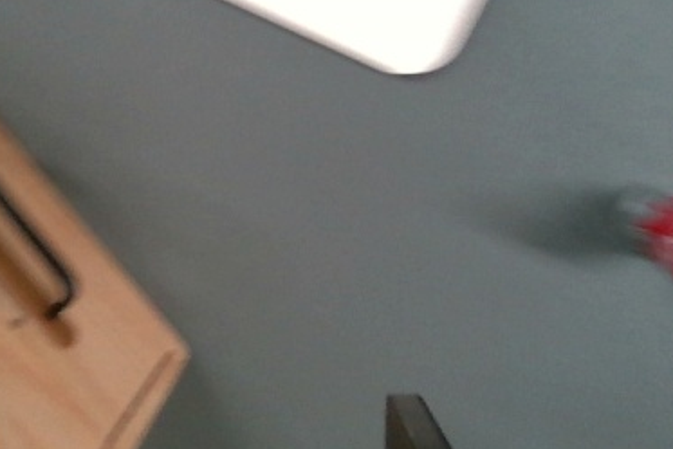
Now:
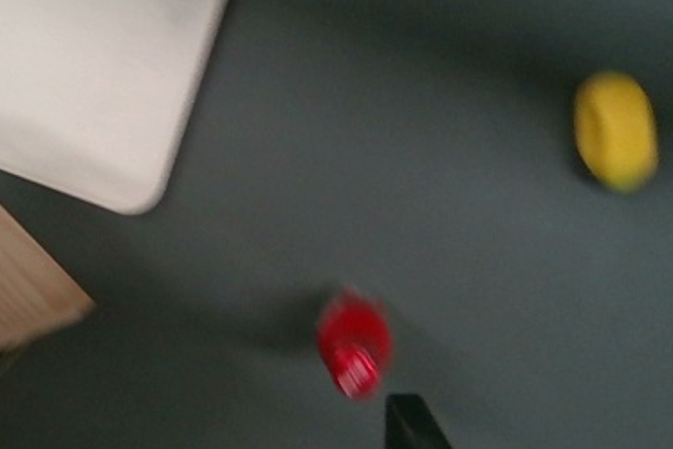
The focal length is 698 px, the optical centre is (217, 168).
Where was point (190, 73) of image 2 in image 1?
out of view
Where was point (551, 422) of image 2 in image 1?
out of view
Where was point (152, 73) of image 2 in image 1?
out of view
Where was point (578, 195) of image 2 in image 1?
out of view
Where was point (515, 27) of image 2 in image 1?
out of view
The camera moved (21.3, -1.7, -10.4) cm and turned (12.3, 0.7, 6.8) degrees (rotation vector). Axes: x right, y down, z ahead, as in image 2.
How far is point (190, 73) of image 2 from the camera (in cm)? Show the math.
Match in image 1: out of view, so can't triangulate
Depth: about 64.0 cm
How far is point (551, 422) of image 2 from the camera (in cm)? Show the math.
Match in image 1: out of view, so can't triangulate
Depth: about 59.3 cm
